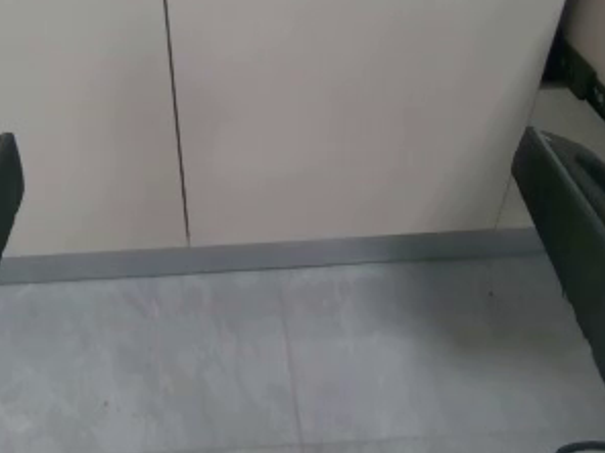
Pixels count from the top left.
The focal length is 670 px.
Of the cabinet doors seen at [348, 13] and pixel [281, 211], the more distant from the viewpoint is pixel [281, 211].
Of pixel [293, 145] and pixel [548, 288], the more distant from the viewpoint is pixel [548, 288].
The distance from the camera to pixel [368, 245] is 1048mm.
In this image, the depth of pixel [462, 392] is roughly 924mm.
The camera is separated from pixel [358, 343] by 966mm.
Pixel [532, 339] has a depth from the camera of 987mm.
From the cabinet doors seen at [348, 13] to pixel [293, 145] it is 184mm.
